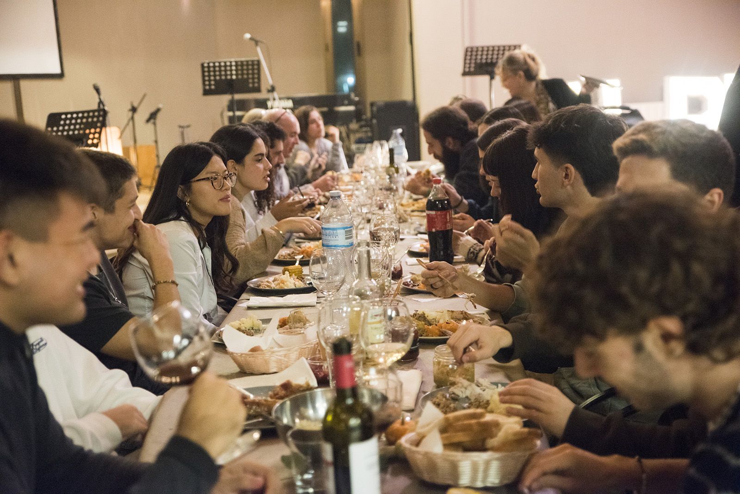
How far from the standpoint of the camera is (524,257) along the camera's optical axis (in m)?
2.27

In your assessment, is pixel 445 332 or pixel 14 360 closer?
pixel 14 360

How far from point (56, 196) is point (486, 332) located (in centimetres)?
101

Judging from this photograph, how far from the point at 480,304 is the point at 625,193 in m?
1.31

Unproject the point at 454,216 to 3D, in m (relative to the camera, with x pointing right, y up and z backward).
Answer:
(0.44, 0.16, -3.72)

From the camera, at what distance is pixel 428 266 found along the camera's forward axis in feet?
7.94

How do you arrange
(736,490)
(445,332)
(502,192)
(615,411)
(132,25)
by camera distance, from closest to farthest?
(736,490)
(615,411)
(445,332)
(502,192)
(132,25)

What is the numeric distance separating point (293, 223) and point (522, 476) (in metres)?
2.31

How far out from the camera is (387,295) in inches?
88.7

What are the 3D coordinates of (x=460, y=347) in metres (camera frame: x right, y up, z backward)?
(0.20, -0.22, -1.55)

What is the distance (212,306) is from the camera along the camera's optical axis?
2801 mm

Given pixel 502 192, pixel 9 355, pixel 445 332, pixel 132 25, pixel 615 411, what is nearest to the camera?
pixel 9 355

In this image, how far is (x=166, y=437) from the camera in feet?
4.54

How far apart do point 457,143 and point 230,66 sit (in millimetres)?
4398

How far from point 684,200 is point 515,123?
2.61 metres

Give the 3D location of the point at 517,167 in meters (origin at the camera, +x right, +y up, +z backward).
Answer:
(0.58, 0.31, -2.80)

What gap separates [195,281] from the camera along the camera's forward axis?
8.60ft

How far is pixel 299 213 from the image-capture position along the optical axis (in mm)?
3990

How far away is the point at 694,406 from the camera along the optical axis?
1031 millimetres

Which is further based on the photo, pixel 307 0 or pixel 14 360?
pixel 307 0

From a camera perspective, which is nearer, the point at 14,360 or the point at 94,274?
the point at 14,360

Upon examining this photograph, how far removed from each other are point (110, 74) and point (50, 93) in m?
0.96

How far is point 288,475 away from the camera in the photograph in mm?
1181
